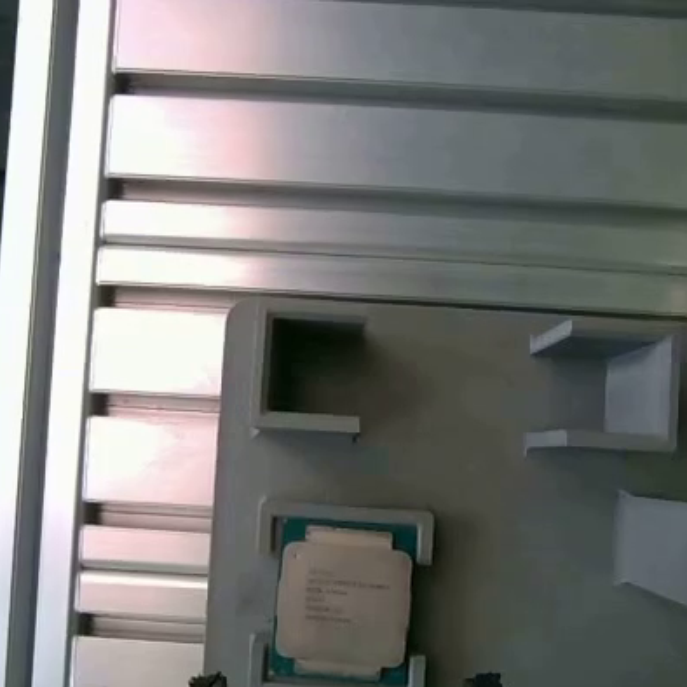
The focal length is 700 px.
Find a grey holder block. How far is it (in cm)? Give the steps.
Location: (632, 405)
Edges: (600, 449), (606, 327)
Size in pixels = √((606 − 600)² + (449 − 327)²) = 122 px
Physical size ≈ 3.6 cm
Depth = focal length × physical size / size in pixels = 700 × 3.6 / 122 = 20.7 cm
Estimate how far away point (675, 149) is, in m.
0.250
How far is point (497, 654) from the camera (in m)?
0.240
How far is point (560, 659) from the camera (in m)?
0.240
